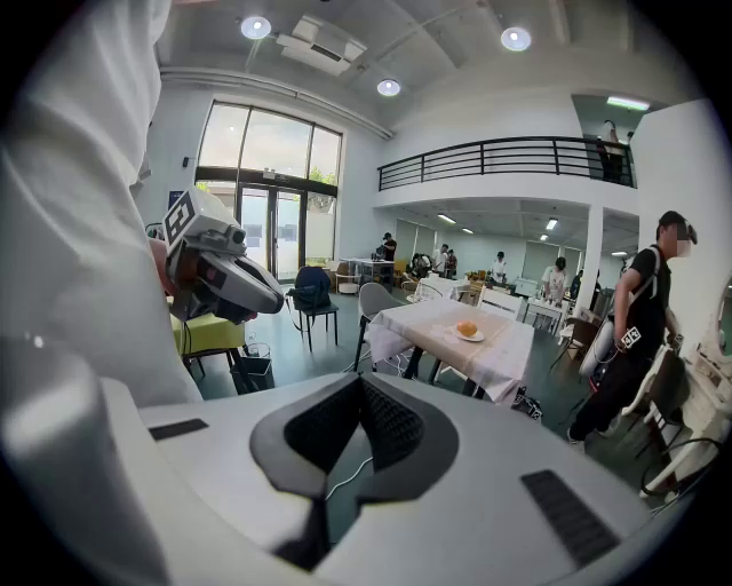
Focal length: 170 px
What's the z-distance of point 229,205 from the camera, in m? 2.90
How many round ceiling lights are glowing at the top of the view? There are three round ceiling lights glowing up there.
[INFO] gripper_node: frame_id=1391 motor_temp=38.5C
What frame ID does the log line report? 1391
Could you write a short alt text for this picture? A fisheye view past a gripper's dark jaws into a bright, high-ceilinged hall with tables, chairs and several people.
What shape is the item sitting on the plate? Rounded, like a bun
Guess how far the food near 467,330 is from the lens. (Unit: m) 0.68
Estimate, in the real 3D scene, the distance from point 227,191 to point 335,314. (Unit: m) 3.67
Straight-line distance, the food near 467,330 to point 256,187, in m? 4.60
